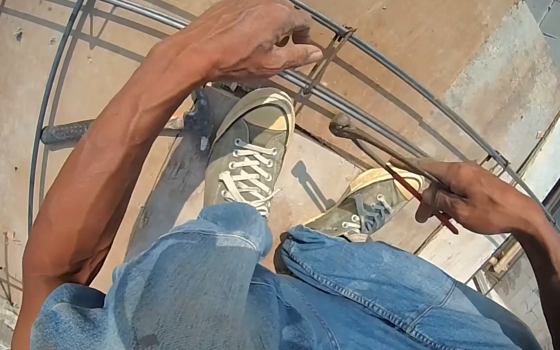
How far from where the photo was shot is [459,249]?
65.1 cm

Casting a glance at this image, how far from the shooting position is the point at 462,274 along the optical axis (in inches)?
27.44

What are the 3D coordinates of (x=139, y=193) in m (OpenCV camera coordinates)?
(-0.230, 0.026, 0.466)

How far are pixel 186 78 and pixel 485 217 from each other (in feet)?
0.942

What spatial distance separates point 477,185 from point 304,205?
31.4 centimetres

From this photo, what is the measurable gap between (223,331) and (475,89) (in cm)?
53.7

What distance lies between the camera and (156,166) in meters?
0.448

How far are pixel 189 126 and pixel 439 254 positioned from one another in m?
0.622

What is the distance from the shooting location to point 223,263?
15.5 cm

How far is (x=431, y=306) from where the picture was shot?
331mm

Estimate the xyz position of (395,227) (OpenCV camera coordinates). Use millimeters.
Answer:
(229, 103, 577)

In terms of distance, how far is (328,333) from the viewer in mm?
335

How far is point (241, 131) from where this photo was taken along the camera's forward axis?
396mm

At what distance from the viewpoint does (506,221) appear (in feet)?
0.752

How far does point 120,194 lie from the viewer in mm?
224

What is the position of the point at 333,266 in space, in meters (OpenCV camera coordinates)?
(0.076, 0.131, 0.424)

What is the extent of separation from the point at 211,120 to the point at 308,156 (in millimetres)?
159
